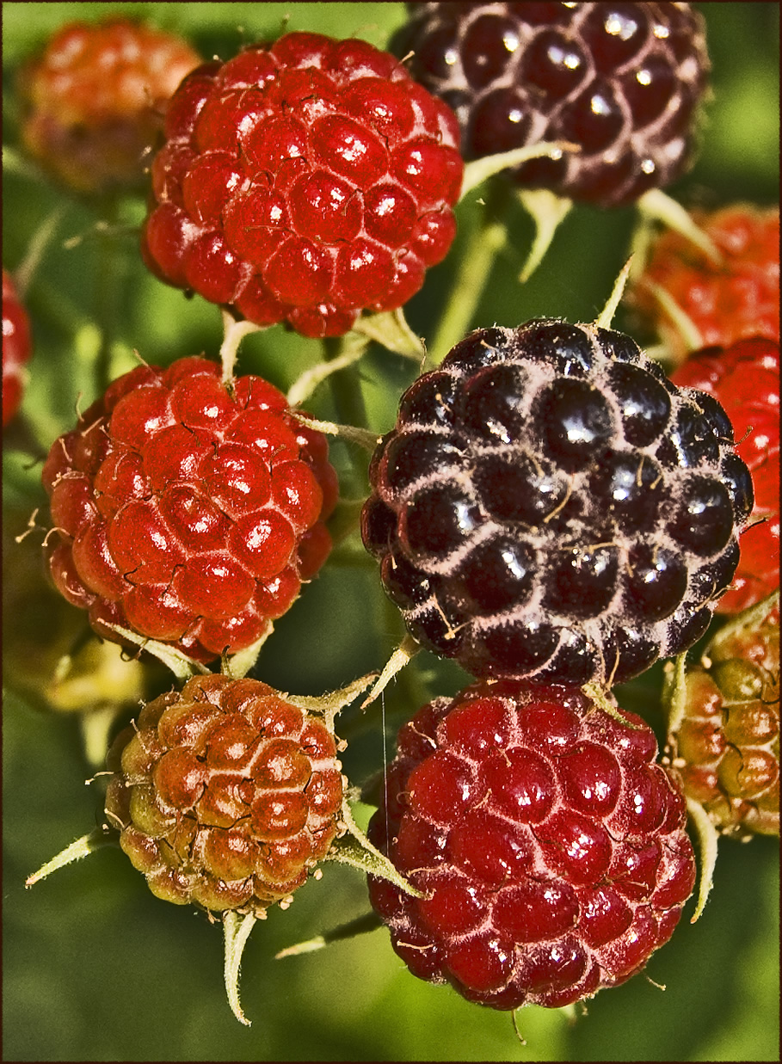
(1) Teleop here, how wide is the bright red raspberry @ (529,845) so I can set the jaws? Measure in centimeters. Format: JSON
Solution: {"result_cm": 1.2}
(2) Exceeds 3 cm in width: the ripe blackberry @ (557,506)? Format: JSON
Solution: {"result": false}
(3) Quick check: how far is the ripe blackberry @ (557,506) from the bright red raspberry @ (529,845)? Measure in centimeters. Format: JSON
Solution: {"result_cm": 1.3}
